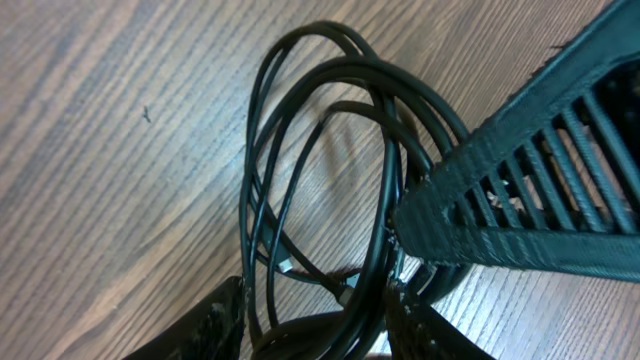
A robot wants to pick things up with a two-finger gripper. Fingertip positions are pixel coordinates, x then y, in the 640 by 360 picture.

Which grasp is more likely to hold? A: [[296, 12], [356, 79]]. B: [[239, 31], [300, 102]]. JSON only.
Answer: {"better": "A", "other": "misses"}

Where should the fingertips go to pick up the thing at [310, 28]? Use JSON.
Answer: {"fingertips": [[293, 13], [357, 79]]}

